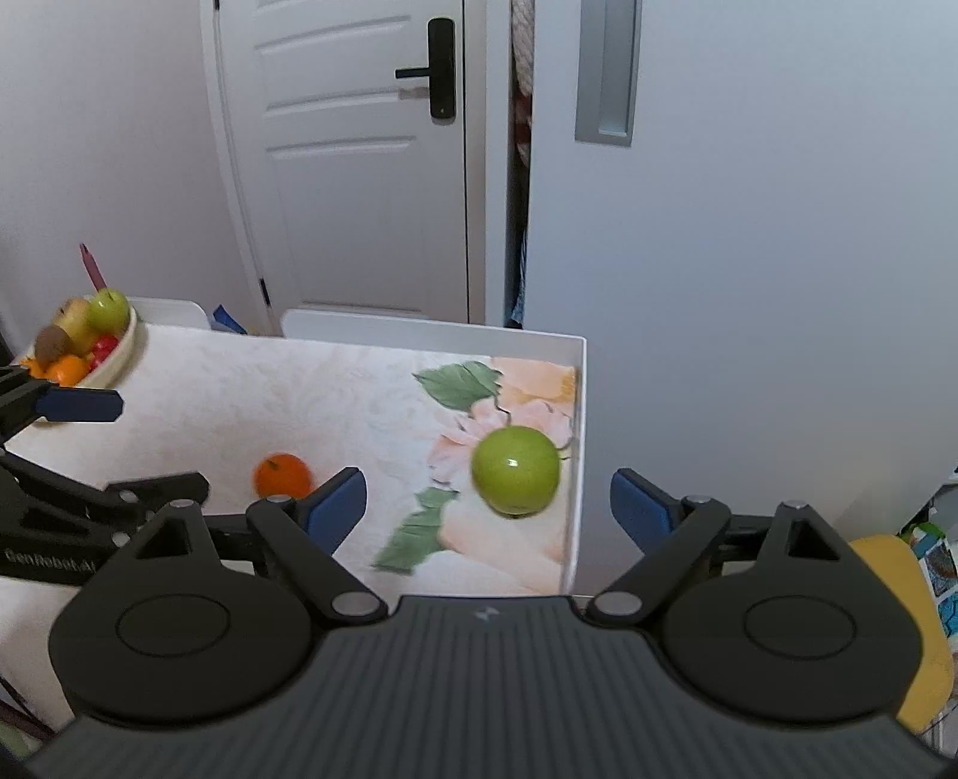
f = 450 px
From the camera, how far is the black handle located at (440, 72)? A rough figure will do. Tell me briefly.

Roughly 93 centimeters.

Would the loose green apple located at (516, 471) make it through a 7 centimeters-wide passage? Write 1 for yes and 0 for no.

1

